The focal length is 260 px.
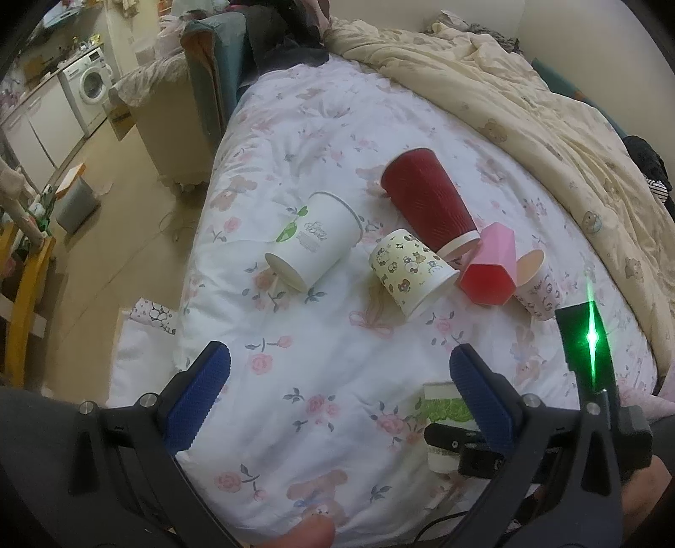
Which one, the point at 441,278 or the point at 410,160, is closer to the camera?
the point at 441,278

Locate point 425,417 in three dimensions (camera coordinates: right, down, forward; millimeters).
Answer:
(80, 137, 204)

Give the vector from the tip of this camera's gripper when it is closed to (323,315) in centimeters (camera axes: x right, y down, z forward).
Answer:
(-1.5, 0.8, 11.7)

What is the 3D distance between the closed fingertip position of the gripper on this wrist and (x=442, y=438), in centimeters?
11.8

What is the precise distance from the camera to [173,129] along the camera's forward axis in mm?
585

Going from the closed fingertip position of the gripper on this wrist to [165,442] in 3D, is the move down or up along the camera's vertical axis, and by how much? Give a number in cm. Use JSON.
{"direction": "down", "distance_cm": 1.6}

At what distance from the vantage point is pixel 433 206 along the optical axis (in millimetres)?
268

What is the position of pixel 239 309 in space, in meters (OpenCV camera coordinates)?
(-0.094, 0.037, 0.232)

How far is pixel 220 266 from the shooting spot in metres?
0.243

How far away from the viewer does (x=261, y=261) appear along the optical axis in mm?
258

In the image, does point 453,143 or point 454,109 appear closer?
point 453,143

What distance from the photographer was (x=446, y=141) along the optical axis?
1.432 ft

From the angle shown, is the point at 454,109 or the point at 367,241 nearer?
the point at 367,241

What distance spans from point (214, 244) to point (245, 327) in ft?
0.318

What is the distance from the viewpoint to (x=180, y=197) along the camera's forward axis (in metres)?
0.900

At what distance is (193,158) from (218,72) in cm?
47.6

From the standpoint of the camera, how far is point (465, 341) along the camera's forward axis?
9.99 inches

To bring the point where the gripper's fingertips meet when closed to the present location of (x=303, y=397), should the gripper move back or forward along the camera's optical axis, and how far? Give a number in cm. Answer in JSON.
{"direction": "forward", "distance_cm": 6.9}

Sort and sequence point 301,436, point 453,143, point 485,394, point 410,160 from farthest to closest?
point 453,143, point 410,160, point 301,436, point 485,394

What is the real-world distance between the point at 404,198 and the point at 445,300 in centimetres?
12.7

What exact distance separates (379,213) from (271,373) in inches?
8.91

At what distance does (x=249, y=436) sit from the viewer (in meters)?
0.167

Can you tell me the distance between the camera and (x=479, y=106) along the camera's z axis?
1.417ft

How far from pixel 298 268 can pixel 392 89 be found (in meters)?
0.586

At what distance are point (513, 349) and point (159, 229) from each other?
1.102 meters

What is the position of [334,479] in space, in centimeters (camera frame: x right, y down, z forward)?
(-0.4, 17.5, 16.6)

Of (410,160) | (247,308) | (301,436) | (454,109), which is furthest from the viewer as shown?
(454,109)
